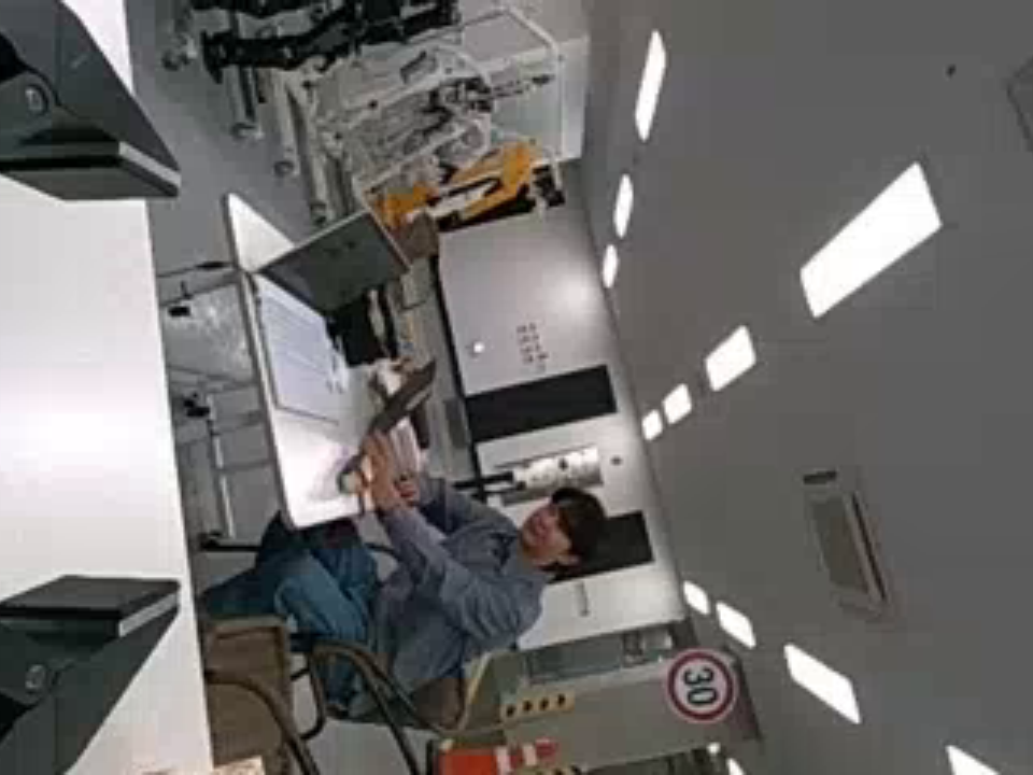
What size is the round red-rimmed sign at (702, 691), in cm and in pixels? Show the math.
Real size ≈ 44.2 cm
Edge pixels: (702, 650), (702, 721)
Size in pixels = 721 − 650 = 71 px
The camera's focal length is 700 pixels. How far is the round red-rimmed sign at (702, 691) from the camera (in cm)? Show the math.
Depth = focal length × real size / size in pixels = 700 × 44.2 / 71 = 435.8 cm
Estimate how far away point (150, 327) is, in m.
0.63
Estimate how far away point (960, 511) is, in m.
2.82
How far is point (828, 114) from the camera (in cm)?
314.0
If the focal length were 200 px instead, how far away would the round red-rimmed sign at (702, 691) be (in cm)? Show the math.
Depth = focal length × real size / size in pixels = 200 × 44.2 / 71 = 124.5 cm
